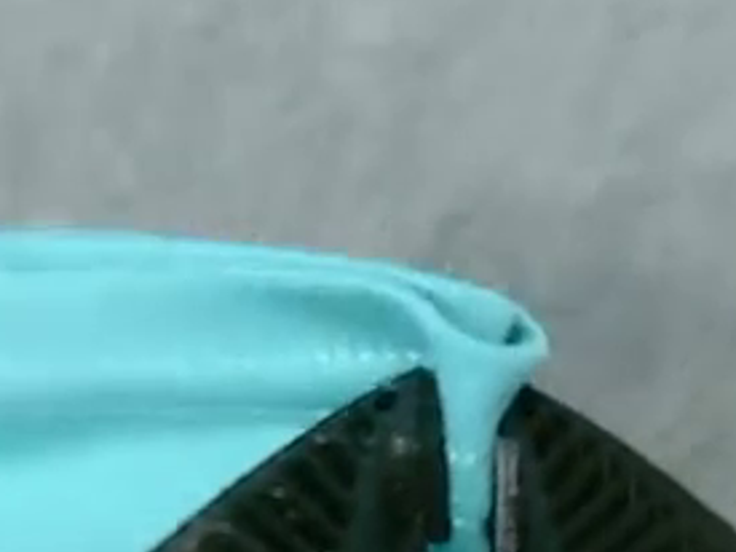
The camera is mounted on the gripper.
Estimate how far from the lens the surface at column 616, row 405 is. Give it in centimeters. It's 31.8 centimeters away.
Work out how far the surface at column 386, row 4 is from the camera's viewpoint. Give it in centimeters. Roughly 32.5 centimeters from the viewpoint.
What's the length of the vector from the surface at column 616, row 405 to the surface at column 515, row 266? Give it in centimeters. Straight line: 4.6 centimeters.
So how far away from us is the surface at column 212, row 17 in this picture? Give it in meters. I'd estimate 0.317 meters.
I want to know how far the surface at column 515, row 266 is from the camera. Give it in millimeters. Maybe 318 millimeters.
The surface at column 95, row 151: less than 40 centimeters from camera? yes
